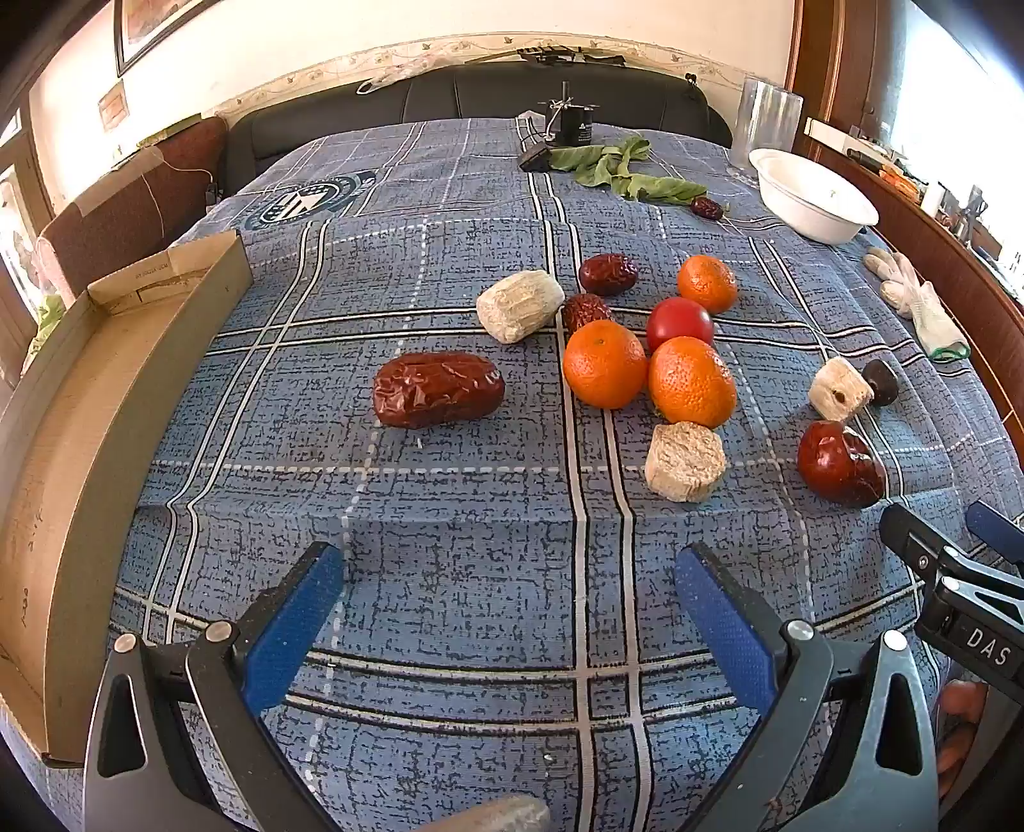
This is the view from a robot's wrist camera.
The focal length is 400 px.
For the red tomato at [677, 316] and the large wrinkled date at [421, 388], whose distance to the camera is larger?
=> The red tomato lies farther out.
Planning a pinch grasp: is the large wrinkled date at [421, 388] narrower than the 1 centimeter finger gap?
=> No.
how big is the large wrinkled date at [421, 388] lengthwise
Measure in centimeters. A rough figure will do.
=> Approximately 4 centimeters.
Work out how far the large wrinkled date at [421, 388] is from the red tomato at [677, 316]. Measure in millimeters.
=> Close to 106 millimeters.
